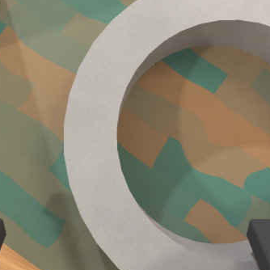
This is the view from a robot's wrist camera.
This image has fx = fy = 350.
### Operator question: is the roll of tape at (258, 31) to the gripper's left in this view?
No

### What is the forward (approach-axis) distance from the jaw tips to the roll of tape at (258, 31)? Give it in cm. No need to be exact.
4

